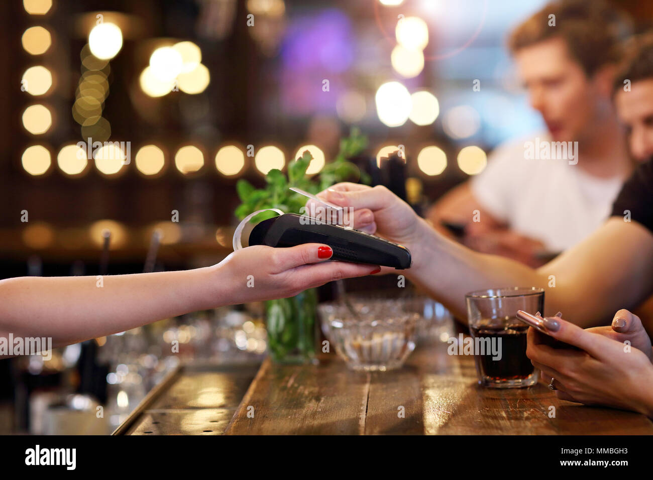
**Question:** How wide is the green leafy plant @ column 282, row 199 from the gripper's point of view in cm?
**Answer:** 18 cm

**Question:** How wide is the glass bowl @ column 370, row 332 from the gripper's point of view in cm?
**Answer:** 12 cm

**Question:** How wide is the glass tumbler of dark drink @ column 503, row 335 from the gripper's point of view in cm?
**Answer:** 7 cm

